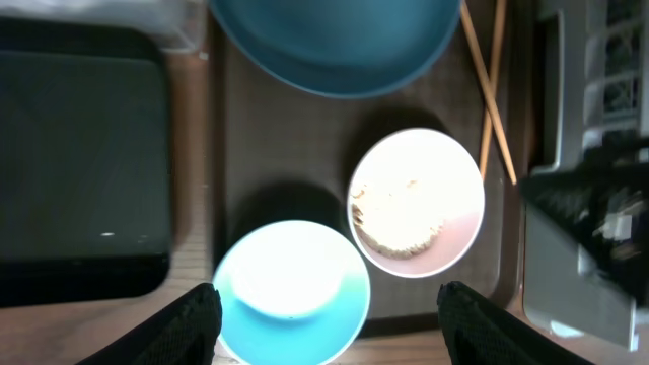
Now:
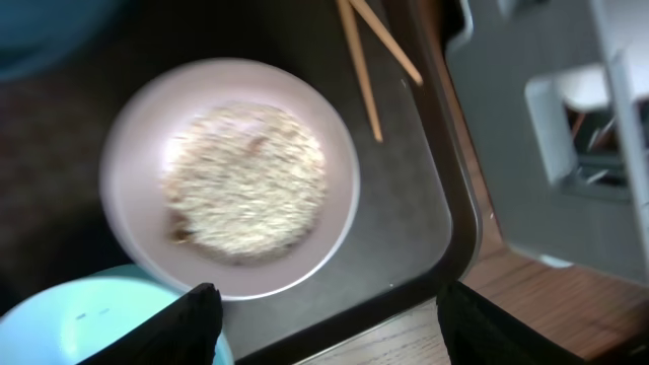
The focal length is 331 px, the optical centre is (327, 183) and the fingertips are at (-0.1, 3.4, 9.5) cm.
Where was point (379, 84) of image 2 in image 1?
[488, 177]
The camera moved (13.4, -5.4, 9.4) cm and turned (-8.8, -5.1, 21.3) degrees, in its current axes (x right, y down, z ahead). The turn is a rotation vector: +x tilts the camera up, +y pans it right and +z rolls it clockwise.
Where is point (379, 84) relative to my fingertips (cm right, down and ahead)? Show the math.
Match in image 1: (488, 177)
Lens distortion: small
With the camera's turn undone = (488, 177) rotated by (8.8, 5.1, -21.3) degrees = (507, 56)
Parallax in x = 507 - 379 = 128 px
Pixels from centre = 507 - 327 = 180 px
Depth = (focal length × move right - pixels from centre × move ahead) / parallax = (331 × 13.4 - 180 × 9.4) / 128 = (4435.4 - 1692) / 128 = 2743.4 / 128 = 21.4 cm
Right of the camera = (x - centre x) × depth / focal length = (379 - 327) × 21.4 / 331 = 3.4 cm
Down from the camera = (y - centre y) × depth / focal length = (84 - 183) × 21.4 / 331 = -6.4 cm
From the fingertips = (right, down, depth) - fingertips = (3.4, -6.4, 21.4) - (-0.1, 3.4, 9.5) = (3.5, -9.8, 11.9) cm
Between the fingers? no
